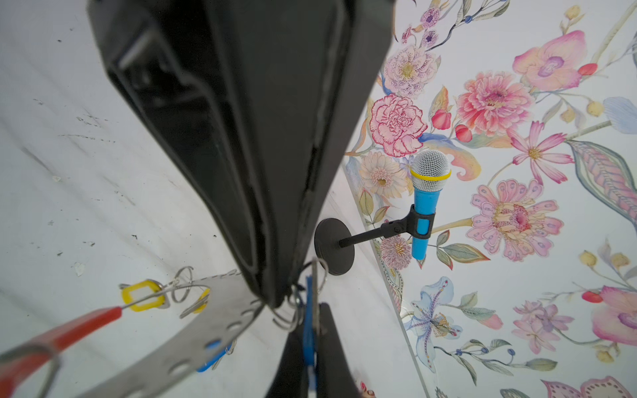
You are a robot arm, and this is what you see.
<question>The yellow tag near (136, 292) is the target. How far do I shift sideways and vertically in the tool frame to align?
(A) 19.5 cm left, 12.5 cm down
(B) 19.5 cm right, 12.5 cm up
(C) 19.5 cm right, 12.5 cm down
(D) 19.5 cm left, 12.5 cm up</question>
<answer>A</answer>
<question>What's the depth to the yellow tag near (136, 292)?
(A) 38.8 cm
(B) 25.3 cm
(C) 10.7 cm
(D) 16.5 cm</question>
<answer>B</answer>
